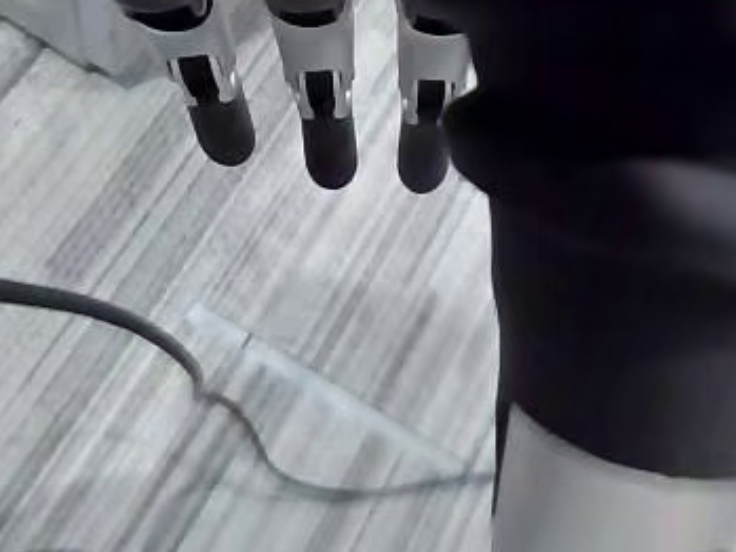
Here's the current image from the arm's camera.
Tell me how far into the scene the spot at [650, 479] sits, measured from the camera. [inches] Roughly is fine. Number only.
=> 2
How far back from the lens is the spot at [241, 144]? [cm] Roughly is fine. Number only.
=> 19
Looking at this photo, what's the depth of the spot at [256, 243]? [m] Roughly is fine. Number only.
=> 0.65
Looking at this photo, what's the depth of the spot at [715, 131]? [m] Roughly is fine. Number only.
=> 0.05
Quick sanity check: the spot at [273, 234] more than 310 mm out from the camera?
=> yes
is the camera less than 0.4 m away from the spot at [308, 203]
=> no
